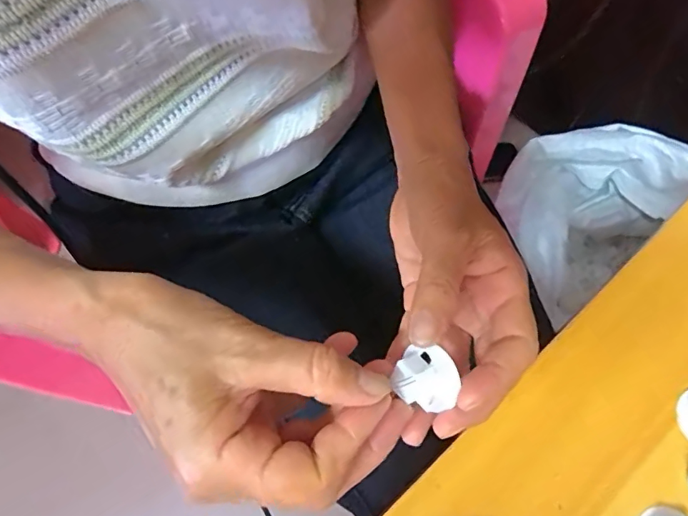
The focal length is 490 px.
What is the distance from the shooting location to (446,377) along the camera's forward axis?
21.1cm

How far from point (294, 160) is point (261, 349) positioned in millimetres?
233

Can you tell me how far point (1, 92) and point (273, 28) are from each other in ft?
0.44

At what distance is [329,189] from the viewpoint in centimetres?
41.6

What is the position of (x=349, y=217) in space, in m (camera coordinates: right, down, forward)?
(0.005, -0.034, 0.415)

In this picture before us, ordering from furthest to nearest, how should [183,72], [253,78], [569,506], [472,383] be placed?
[253,78] > [183,72] > [569,506] > [472,383]

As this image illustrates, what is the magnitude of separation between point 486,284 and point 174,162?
0.650 ft

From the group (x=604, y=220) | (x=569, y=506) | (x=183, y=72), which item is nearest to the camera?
(x=569, y=506)

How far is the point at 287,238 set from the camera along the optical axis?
0.41 meters

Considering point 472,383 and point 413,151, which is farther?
point 413,151

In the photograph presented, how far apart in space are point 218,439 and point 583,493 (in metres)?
0.19

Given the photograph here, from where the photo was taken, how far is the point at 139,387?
0.18 meters

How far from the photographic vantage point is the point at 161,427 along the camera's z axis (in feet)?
0.58

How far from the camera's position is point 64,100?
0.802 ft

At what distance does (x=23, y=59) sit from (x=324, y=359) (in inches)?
7.22

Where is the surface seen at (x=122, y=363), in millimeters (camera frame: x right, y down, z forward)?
(-83, 40, 188)

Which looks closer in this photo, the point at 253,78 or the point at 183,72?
the point at 183,72

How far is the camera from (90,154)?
0.903ft

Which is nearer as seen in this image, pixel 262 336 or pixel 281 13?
pixel 262 336

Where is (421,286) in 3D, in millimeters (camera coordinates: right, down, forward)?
(37, 14, 227)

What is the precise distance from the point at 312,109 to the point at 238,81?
6.3 cm

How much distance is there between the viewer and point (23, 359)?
12.49 inches

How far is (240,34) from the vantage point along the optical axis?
11.03 inches
